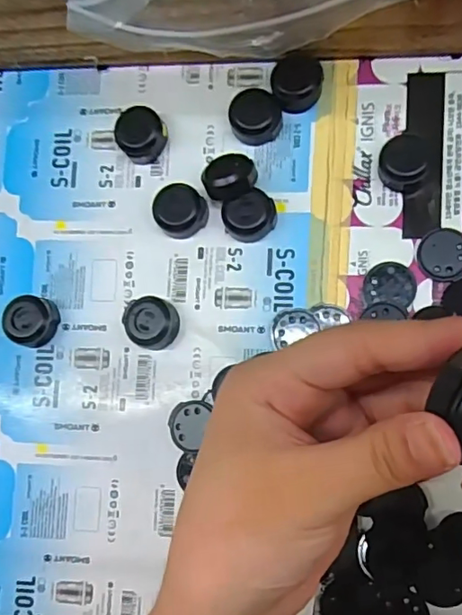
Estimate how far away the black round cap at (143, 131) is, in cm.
32.5
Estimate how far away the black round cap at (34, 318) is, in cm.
32.2
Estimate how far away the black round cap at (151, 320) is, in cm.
31.4
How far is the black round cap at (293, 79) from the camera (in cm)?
31.7
